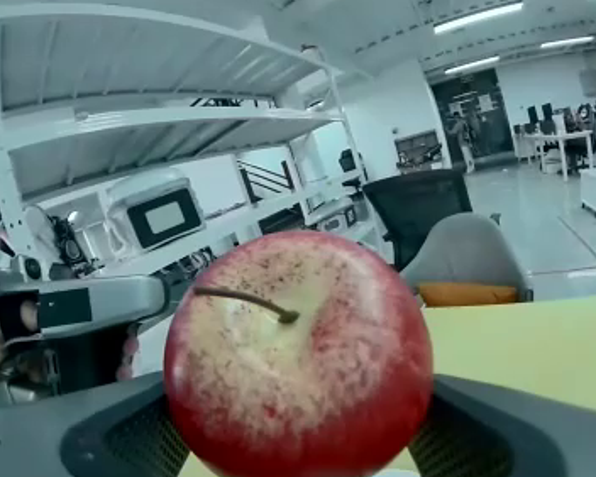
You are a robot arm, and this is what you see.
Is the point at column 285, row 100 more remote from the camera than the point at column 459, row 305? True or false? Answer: True.
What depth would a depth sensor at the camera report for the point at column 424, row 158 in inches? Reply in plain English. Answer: Depth: 175.2 in.
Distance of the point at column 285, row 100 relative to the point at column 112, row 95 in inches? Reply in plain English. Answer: The distance is about 53.4 in.
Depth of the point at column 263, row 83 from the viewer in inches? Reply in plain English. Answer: Its depth is about 69.4 in.
